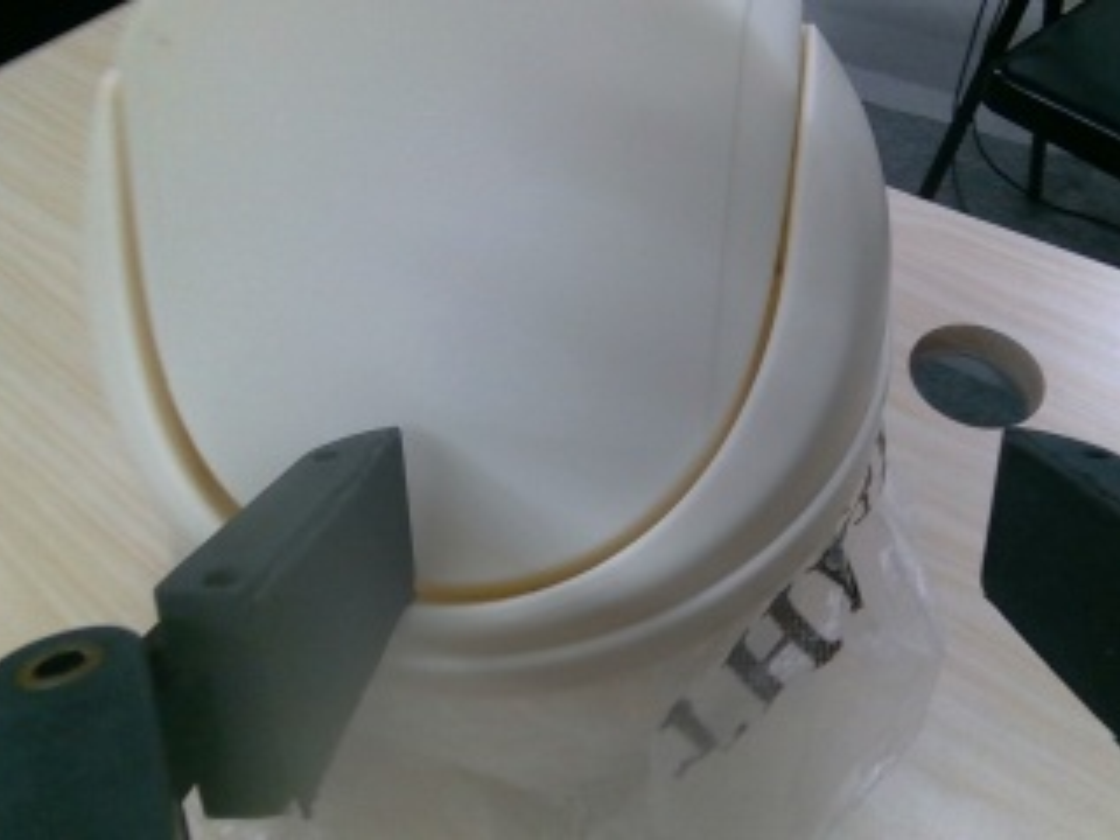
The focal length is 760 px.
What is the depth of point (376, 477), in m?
0.08
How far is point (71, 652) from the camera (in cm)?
6.0
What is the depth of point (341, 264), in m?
0.11
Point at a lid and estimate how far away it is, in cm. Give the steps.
Position in the image: (460, 183)
Endpoints: (148, 299), (771, 299)
Size in pixels = 771 - 148 = 623 px
Real size ~ 9.1 cm
Depth = focal length * real size / size in pixels = 760 * 9.1 / 623 = 11.1 cm
